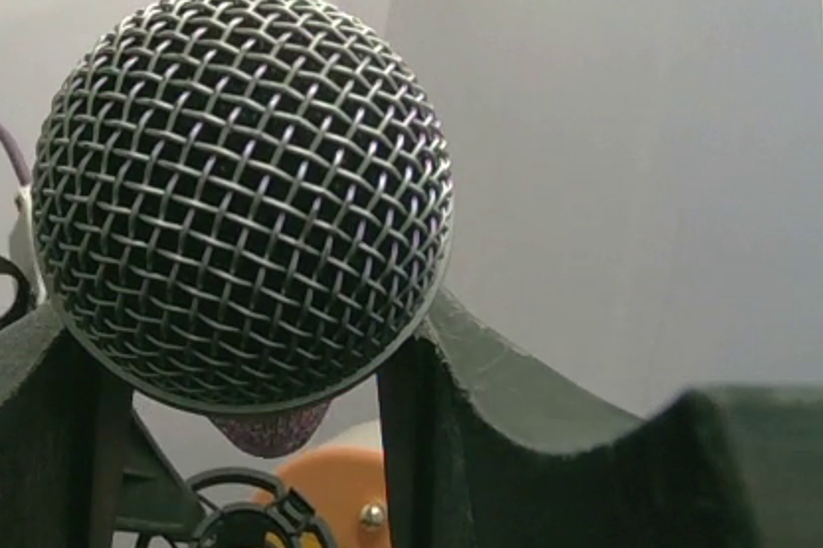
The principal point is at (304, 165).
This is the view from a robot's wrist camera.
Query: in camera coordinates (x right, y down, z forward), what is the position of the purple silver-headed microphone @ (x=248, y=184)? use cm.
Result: (-0.6, 0.2, 9.0)
